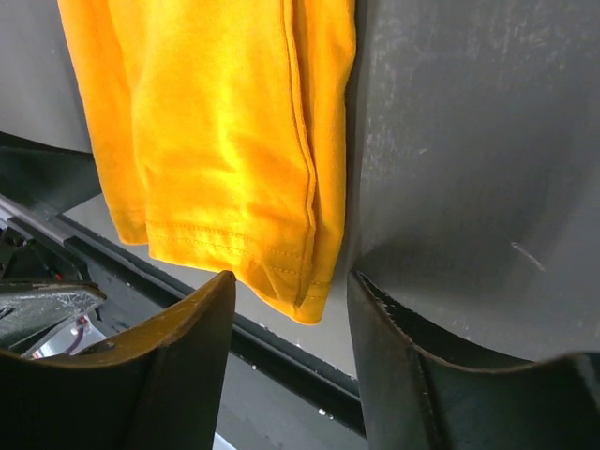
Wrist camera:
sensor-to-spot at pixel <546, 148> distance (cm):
9.2
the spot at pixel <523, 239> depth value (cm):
10.4
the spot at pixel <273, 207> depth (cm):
14.4
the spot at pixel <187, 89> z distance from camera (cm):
14.6
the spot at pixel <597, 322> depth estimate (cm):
10.1
